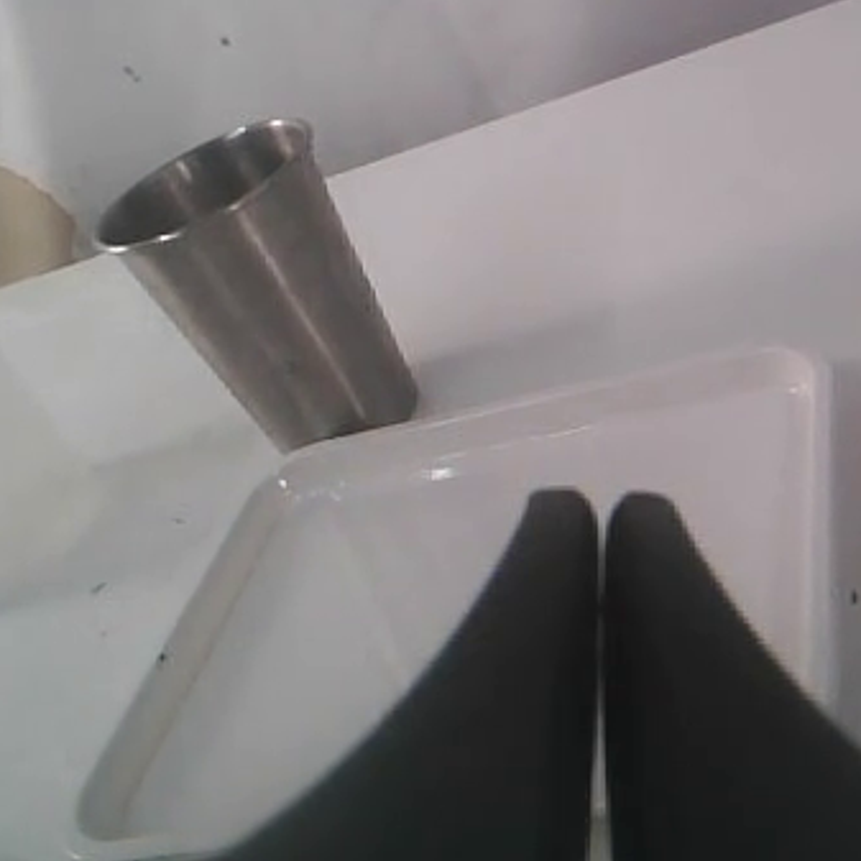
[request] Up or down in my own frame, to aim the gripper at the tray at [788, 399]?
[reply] Down.
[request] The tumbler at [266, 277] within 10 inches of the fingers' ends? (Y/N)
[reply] N.
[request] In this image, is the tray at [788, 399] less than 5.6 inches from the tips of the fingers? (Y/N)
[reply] N.
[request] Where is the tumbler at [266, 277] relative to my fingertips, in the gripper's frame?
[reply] 4.4 inches left; 3.4 inches down; 13.2 inches forward.
